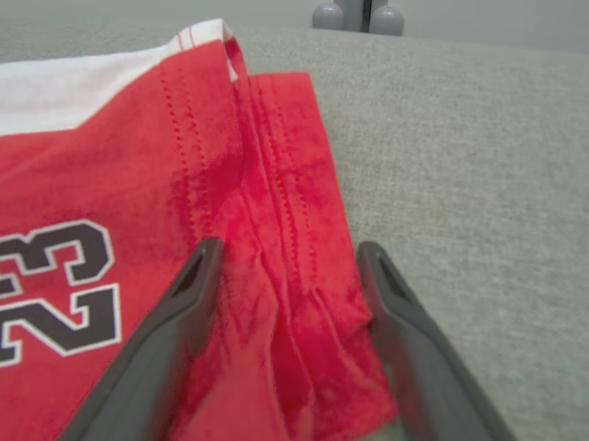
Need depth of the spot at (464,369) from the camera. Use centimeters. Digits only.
6.6

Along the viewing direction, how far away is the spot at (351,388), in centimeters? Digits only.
7.7

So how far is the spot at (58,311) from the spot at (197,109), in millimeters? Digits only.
65

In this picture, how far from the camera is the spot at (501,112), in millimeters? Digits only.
134

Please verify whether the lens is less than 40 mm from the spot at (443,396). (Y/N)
N

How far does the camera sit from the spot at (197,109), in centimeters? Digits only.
10.5

